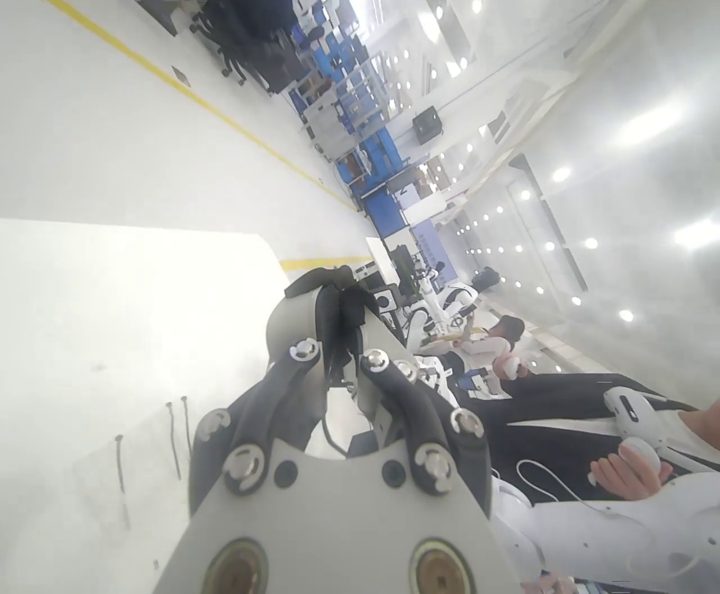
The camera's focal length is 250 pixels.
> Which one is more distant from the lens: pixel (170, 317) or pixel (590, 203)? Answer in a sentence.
Of pixel (170, 317) and pixel (590, 203), the more remote from the camera is pixel (590, 203).
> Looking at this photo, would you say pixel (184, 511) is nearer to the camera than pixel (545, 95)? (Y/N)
Y
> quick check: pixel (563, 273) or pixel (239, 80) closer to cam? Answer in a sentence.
Checking pixel (563, 273) against pixel (239, 80), the one with less depth is pixel (239, 80).
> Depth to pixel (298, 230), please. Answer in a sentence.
The distance between the lens and pixel (298, 230) is 8.9 ft.
